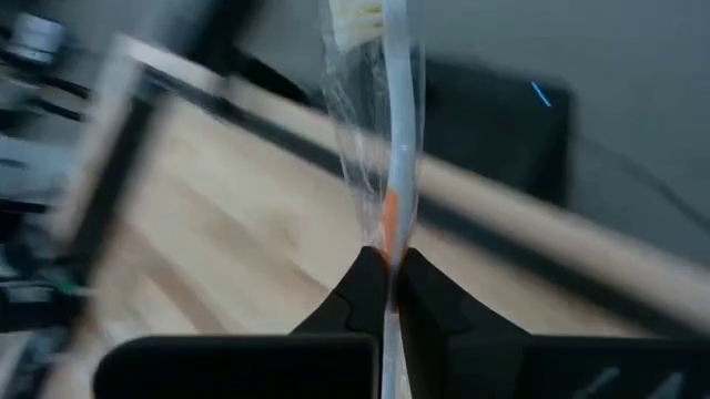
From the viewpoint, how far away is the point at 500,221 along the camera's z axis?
0.251 metres

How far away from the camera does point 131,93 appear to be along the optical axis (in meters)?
0.494

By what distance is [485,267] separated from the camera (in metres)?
0.262

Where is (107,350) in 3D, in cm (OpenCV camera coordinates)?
(-32.8, 19.9, 46.9)

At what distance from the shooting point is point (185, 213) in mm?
431

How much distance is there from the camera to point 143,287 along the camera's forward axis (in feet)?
1.481

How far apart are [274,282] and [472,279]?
18.8 centimetres

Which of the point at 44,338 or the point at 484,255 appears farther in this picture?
the point at 44,338

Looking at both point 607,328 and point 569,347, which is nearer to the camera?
point 569,347

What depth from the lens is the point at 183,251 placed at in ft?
1.391

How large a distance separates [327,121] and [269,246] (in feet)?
0.451

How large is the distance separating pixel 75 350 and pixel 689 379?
26.25 inches

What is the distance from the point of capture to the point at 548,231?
236mm

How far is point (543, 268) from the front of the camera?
0.241 m

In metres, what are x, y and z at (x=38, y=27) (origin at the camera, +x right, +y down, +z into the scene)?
(-2.304, -1.260, 2.589)

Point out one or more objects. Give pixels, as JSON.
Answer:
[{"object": "wrapped toothbrush", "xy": [395, 144]}]

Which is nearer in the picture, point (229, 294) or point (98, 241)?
point (229, 294)

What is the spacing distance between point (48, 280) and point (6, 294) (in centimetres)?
4.3
